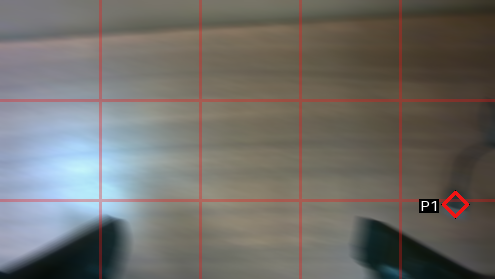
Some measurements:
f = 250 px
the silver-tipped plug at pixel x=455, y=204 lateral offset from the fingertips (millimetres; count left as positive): -319
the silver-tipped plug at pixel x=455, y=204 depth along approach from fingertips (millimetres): 233
